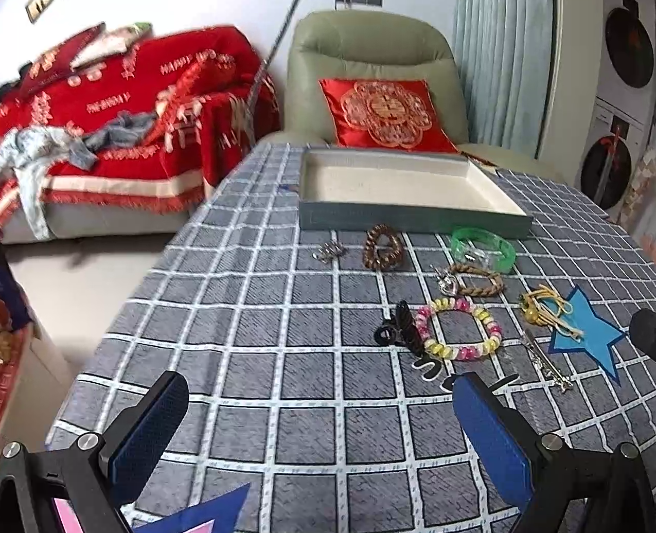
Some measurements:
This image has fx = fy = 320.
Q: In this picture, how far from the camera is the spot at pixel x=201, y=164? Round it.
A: About 36 in.
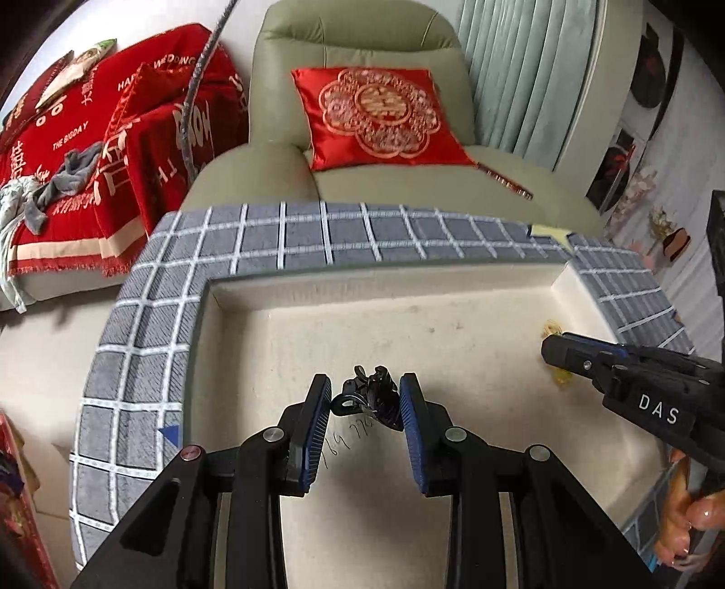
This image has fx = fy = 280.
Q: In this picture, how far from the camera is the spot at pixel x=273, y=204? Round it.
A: About 10 in.
